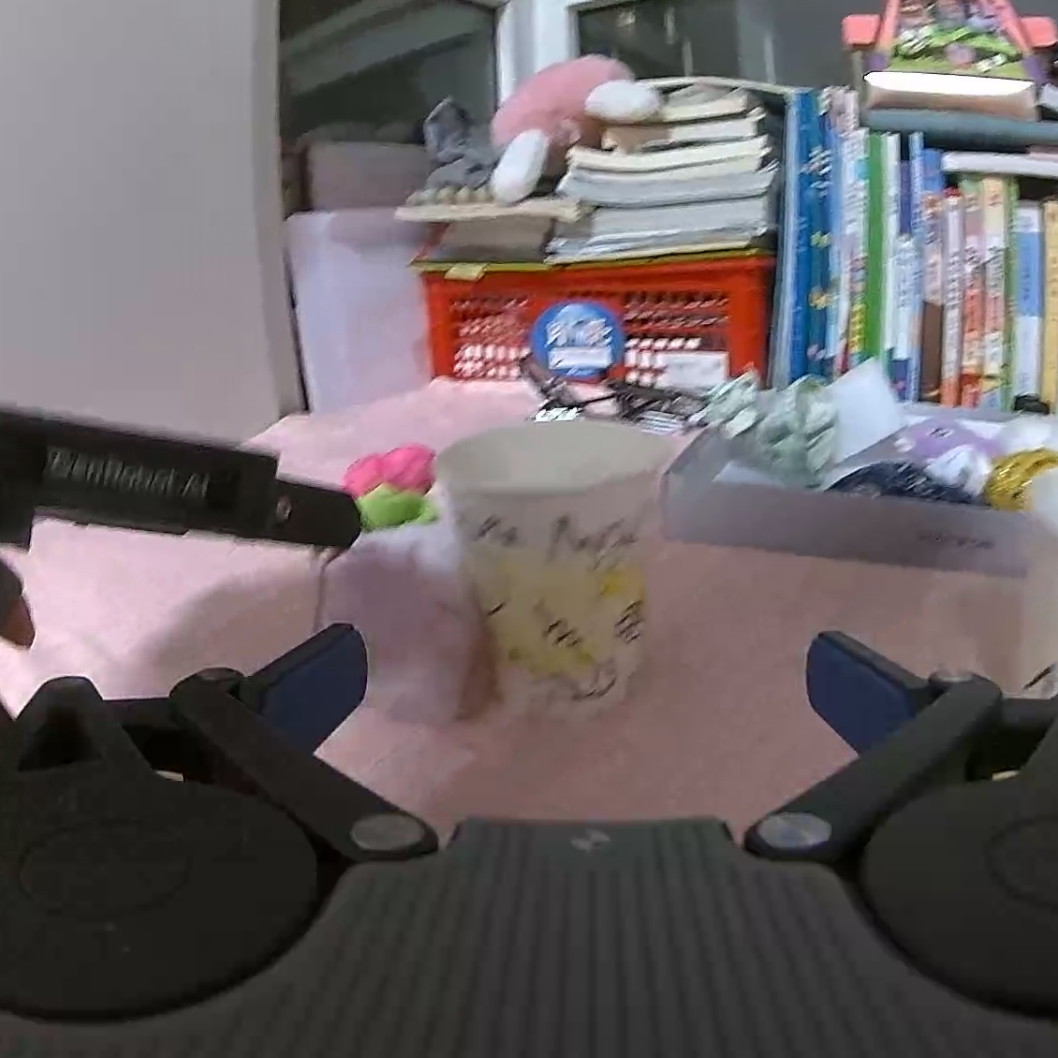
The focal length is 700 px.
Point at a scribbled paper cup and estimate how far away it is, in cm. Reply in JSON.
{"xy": [554, 560], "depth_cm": 20.4}
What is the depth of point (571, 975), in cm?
3.9
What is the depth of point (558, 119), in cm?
62.5
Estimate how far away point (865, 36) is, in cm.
57.3
